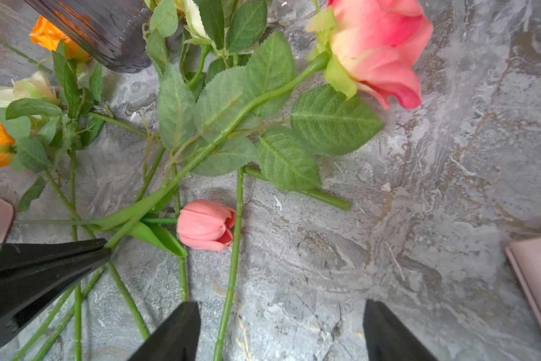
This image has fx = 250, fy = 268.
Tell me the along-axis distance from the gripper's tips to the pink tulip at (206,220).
Approximately 9.1 cm
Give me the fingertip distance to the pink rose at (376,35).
Approximately 13.2 cm
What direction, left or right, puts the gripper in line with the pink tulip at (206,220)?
Left
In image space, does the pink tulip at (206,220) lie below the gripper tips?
No
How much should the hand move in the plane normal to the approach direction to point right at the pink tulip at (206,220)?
Left 5.9 cm, down 2.7 cm
